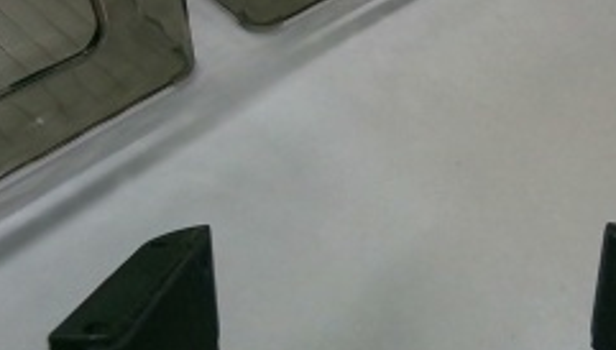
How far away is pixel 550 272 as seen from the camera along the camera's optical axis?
0.171 meters

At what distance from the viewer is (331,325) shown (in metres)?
0.158

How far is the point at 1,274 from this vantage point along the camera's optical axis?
0.164m

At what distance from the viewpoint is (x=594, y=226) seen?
18.3cm

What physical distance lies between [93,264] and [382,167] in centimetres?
9.8

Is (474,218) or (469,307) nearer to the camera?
(469,307)

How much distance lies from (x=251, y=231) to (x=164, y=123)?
5.4 centimetres

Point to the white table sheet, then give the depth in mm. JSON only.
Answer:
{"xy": [535, 106], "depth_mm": 217}

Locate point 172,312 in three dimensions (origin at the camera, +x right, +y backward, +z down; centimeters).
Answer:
(-1.9, -7.9, 2.0)

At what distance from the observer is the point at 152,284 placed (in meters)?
0.078

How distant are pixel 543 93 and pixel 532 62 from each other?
1.9 cm

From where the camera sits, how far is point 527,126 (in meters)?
0.210

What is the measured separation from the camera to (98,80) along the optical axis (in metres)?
0.185

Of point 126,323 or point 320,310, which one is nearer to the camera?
point 126,323

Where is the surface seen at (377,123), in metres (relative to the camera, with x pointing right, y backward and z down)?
(0.026, -0.207, -0.019)

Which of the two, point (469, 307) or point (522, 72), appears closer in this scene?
point (469, 307)

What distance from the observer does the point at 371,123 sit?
0.207 meters

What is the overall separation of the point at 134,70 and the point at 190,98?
0.076 ft
